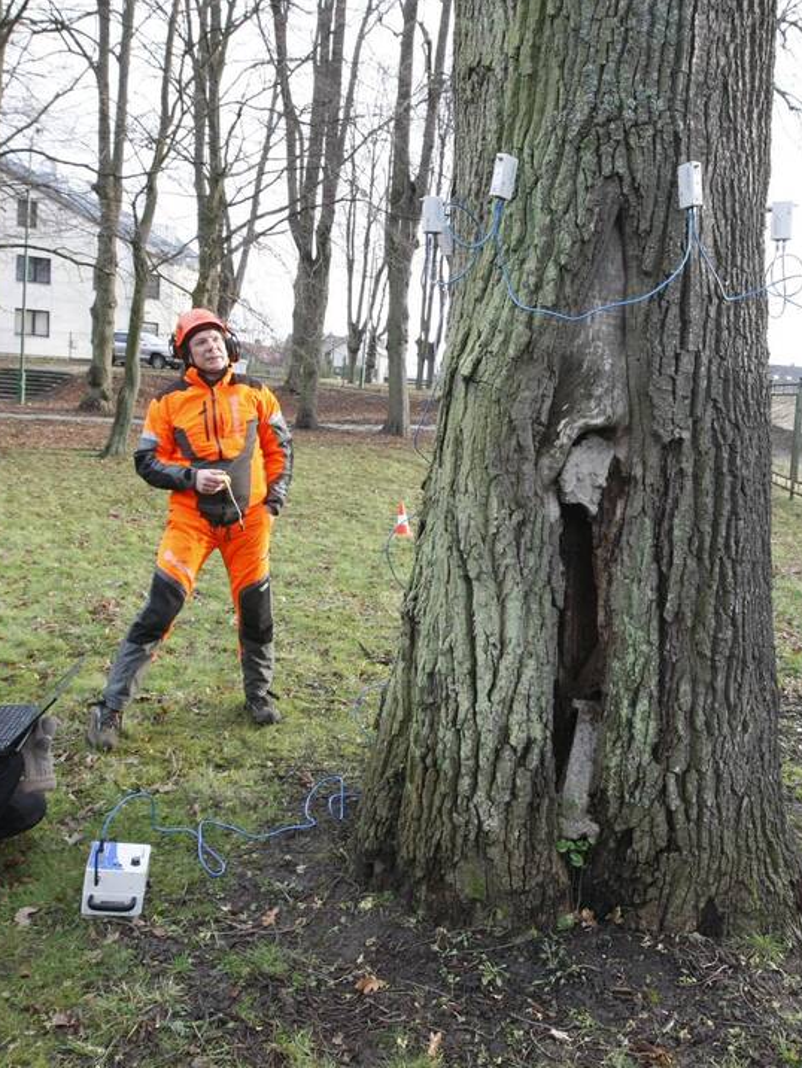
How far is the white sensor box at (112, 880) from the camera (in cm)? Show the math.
Edge pixels: (116, 842), (116, 918)
True size ~ 24.1 cm
Size in pixels = 918 - 842 = 76 px
Focal length ~ 990 px
Depth = focal length * true size / size in pixels = 990 * 24.1 / 76 = 313.9 cm
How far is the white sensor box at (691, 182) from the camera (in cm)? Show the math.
Edge pixels: (688, 161), (690, 209)
True size ~ 13.7 cm
Size in pixels = sqrt((690 - 688)**2 + (209 - 161)**2) = 48 px
Depth = focal length * true size / size in pixels = 990 * 13.7 / 48 = 282.6 cm
